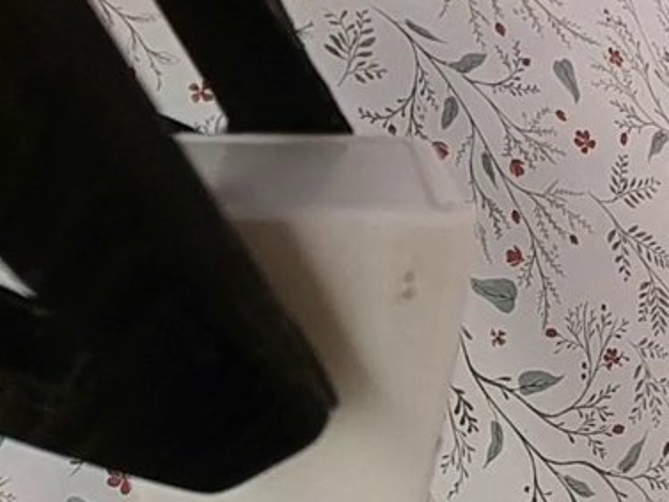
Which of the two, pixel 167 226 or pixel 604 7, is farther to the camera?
pixel 604 7

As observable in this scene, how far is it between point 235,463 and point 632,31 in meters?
0.47

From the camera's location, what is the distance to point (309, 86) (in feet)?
0.21

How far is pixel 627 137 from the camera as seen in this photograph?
0.39 metres

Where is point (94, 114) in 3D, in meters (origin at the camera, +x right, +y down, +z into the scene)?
(-0.011, -0.007, 0.027)

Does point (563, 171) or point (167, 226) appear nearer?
point (167, 226)

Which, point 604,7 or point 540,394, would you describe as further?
point 604,7

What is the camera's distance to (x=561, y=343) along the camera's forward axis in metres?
0.35

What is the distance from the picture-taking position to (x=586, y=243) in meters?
0.37

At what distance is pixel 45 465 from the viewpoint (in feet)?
0.92

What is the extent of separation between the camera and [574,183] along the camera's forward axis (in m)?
0.37

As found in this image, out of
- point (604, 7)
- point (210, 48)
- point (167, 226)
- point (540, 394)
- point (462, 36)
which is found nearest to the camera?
point (167, 226)

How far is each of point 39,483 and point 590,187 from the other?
0.38 m

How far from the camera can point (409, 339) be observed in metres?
0.05

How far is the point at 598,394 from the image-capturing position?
357 millimetres

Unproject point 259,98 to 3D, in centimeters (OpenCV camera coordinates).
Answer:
(-0.8, -1.6, 6.3)

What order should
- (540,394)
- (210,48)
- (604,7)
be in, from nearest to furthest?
(210,48) → (540,394) → (604,7)

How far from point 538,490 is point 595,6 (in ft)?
1.12

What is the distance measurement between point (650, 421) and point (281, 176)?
0.40m

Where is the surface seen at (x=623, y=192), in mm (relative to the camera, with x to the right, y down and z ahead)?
(198, -41, 382)

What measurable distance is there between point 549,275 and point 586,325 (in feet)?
0.14

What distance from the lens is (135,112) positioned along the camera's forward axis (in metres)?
0.03

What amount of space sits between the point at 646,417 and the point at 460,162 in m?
0.21
